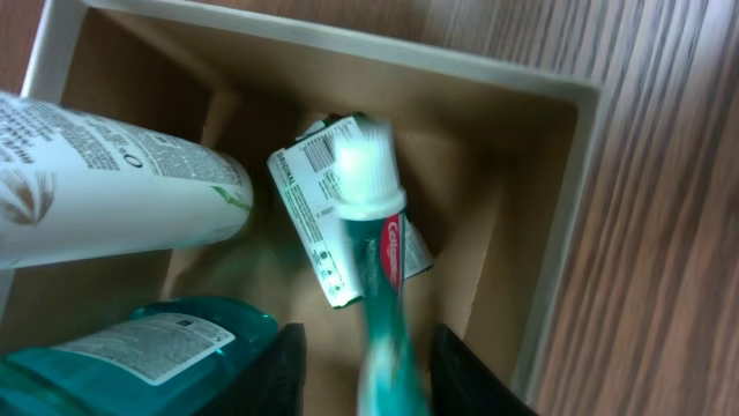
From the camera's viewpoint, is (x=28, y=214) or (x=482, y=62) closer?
(x=28, y=214)

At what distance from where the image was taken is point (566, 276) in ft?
0.649

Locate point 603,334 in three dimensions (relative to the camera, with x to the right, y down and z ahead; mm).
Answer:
(122, 65, 194)

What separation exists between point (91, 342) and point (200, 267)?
8.7cm

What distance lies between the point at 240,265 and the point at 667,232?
0.764ft

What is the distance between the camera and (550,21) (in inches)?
8.03

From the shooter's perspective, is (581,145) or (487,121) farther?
(487,121)

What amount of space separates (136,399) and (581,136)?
0.155 m

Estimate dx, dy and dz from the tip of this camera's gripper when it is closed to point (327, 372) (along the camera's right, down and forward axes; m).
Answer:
(-0.023, 0.059, 0.117)

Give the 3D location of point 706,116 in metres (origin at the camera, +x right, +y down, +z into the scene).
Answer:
(0.173, -0.048, 0.191)

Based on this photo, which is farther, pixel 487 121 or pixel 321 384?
pixel 321 384

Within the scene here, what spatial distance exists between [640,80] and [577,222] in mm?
82

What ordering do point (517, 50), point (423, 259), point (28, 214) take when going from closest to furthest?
point (28, 214) → point (423, 259) → point (517, 50)

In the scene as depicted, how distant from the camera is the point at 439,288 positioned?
0.205 meters

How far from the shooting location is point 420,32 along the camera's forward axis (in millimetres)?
213

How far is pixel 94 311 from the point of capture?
17.8 centimetres

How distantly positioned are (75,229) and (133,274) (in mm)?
123

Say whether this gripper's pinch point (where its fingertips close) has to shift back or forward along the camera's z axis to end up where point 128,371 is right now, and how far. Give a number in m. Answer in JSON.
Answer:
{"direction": "forward", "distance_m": 0.030}

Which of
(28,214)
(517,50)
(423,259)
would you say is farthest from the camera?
(517,50)

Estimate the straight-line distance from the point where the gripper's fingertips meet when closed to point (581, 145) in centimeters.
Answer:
8.0

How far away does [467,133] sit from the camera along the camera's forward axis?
0.181m

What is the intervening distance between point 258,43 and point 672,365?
24.5 cm

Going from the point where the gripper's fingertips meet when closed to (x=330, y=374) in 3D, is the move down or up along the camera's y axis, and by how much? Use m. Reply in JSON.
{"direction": "down", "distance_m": 0.060}

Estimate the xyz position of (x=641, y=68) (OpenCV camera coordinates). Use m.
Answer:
(0.144, -0.074, 0.196)

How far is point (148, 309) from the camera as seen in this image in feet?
0.623

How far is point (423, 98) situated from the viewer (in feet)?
0.486

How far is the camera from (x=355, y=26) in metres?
0.219
